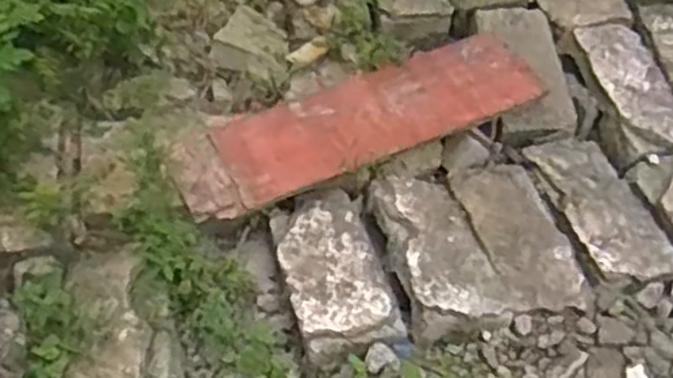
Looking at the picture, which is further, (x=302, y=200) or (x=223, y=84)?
(x=223, y=84)

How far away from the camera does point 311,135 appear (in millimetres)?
1769

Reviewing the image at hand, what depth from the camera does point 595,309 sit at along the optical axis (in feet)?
5.234

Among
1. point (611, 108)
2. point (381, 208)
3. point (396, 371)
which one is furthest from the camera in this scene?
point (611, 108)

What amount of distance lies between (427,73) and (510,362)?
0.687 m

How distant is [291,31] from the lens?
78.93 inches

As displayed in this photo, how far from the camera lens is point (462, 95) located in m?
1.835

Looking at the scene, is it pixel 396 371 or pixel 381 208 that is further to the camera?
pixel 381 208

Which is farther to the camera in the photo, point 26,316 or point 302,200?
point 302,200

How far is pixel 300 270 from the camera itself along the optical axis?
1.586m

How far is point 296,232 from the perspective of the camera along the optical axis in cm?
166.4

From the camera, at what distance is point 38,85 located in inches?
70.61

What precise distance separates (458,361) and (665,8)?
112.4 centimetres

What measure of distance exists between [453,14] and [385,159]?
1.783 ft

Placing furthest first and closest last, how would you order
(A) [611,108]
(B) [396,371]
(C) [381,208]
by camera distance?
1. (A) [611,108]
2. (C) [381,208]
3. (B) [396,371]

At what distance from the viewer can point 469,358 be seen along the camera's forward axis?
1.509 meters

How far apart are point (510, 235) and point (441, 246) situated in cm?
15.6

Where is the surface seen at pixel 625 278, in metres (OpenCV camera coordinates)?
(0.571, 0.178, 1.634)

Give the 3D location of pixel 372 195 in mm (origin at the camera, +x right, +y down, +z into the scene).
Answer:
(75, 13, 1732)

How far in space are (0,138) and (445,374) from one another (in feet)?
3.268

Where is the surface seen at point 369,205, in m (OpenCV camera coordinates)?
(0.069, 0.035, 1.737)

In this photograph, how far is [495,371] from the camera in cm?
150.9

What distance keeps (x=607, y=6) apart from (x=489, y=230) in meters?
0.752
